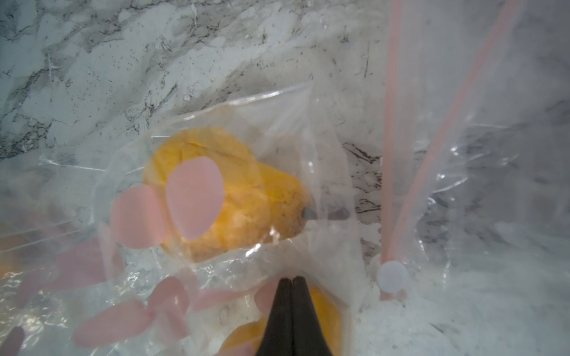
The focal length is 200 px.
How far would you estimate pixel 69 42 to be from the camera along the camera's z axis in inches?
7.79

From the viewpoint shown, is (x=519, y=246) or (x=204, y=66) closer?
(x=519, y=246)

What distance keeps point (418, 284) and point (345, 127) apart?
98 mm

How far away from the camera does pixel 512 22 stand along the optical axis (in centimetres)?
10.3

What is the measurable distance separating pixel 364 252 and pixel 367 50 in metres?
0.12

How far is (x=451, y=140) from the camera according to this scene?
0.367ft

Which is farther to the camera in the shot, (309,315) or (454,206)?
(454,206)

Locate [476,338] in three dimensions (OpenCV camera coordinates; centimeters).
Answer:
(10.5, 8.4, 11.0)

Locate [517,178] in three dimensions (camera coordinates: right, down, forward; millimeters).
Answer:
(121, 1, 104)

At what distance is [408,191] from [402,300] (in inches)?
2.42

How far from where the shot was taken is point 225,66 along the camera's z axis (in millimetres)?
150

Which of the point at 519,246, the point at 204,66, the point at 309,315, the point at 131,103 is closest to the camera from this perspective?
the point at 309,315

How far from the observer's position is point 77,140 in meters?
0.20

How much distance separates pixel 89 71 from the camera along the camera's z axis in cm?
19.1

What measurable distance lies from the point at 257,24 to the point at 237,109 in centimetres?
5.7

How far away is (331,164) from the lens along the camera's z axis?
0.426 feet

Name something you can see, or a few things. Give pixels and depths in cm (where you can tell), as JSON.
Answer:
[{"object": "pink zip strip", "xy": [389, 123], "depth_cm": 12.0}, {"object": "clear zip-top bag", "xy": [324, 129]}]

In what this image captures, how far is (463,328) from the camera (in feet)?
0.37
